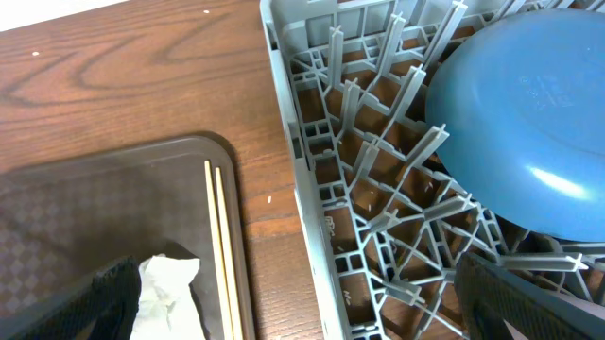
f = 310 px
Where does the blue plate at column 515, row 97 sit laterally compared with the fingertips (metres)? 0.154 metres right
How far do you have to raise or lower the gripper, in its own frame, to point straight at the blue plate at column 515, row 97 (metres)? 0.027 metres up
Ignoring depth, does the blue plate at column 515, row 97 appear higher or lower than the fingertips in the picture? higher
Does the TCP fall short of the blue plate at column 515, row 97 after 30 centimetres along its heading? no
